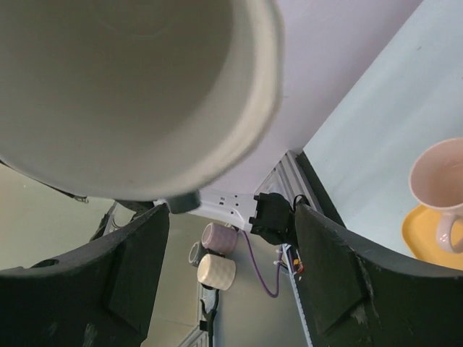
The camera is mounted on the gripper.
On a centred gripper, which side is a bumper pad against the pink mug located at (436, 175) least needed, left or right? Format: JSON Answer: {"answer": "left"}
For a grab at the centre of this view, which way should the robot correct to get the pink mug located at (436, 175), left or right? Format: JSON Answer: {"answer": "right"}
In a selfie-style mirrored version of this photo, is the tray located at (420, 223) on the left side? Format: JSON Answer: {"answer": "yes"}
